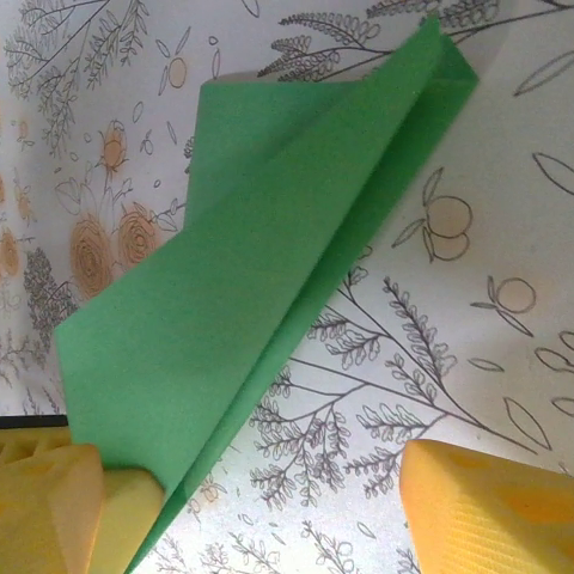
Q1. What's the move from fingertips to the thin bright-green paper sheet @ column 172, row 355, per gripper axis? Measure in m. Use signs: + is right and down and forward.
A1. (-0.019, -0.007, +0.029)

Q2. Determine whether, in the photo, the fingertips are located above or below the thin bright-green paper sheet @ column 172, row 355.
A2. below

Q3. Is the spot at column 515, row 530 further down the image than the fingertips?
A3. yes

